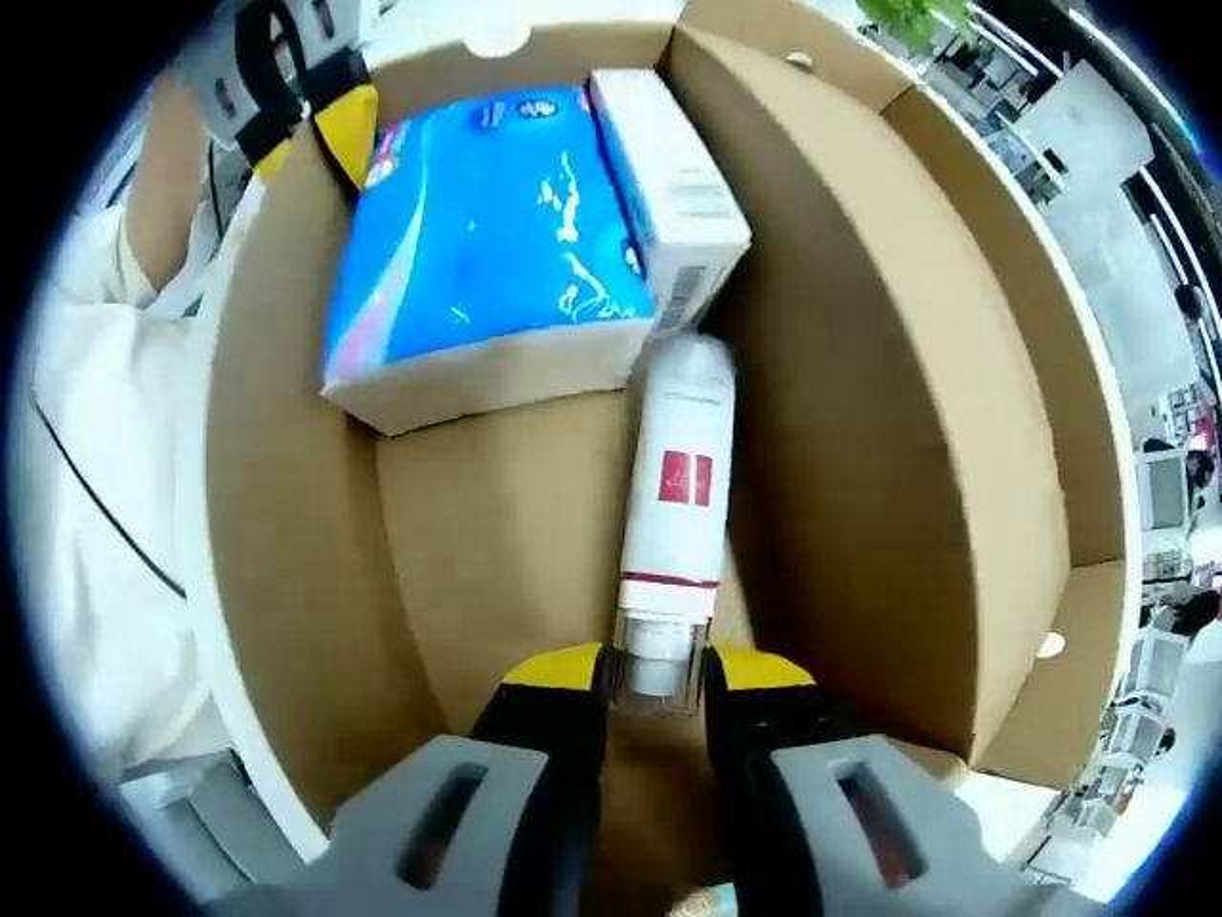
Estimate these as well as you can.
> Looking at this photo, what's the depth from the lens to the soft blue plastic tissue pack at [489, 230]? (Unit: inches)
Approx. 3.7 in
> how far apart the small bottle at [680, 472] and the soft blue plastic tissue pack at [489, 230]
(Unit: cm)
Approx. 9.1 cm
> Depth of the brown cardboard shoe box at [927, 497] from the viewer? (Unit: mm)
Approx. 75 mm
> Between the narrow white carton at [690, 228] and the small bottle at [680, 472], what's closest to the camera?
The narrow white carton
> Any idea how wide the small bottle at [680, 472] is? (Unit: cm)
Approx. 2.8 cm
